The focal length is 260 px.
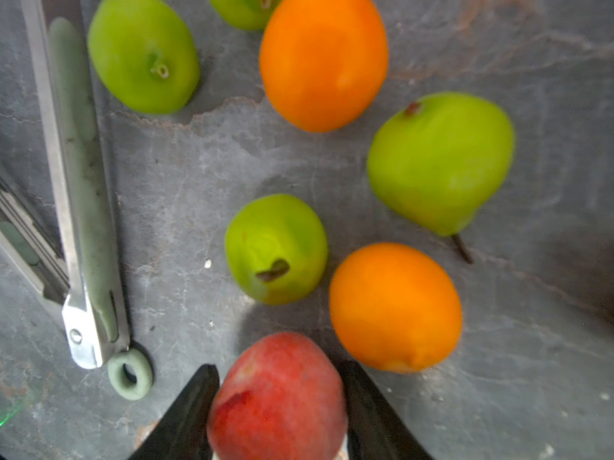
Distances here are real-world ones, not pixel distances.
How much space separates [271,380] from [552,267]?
0.087 metres

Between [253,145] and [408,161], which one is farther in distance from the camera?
[253,145]

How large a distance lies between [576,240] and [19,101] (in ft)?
0.732

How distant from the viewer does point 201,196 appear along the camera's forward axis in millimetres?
99

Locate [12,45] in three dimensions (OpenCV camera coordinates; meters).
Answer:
(-0.137, -0.081, 0.105)

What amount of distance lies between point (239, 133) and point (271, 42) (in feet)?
0.118

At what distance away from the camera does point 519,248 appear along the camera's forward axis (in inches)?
3.32

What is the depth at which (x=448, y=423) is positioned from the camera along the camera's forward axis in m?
0.095

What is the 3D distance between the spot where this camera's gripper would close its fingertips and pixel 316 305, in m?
0.028

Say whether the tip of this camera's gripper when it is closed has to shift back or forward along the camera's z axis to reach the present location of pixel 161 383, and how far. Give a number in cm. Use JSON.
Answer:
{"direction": "forward", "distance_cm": 2.1}

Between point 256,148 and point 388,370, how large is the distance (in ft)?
0.252

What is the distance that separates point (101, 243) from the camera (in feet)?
0.316

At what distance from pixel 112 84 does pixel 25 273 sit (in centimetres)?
9.0

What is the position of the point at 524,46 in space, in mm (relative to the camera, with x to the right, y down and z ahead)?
(59, -47, 77)

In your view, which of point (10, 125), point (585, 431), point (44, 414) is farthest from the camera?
point (44, 414)

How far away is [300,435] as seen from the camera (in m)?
0.068

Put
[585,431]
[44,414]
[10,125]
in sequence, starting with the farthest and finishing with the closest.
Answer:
[44,414], [10,125], [585,431]

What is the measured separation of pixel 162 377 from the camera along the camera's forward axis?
115 millimetres

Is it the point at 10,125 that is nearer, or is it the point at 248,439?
the point at 248,439

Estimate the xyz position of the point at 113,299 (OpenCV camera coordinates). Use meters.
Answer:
(-0.084, 0.028, 0.103)

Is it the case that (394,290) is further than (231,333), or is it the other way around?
(231,333)

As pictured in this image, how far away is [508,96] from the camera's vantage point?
7.9cm

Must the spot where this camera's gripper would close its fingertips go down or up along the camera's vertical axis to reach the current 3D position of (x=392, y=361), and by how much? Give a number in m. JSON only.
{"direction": "up", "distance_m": 0.020}

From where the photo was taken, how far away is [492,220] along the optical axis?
0.084m

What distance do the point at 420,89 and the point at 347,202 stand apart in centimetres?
3.8

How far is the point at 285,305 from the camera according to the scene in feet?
0.327

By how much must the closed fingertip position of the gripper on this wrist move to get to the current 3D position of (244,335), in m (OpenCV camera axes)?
(-0.016, -0.010, 0.010)
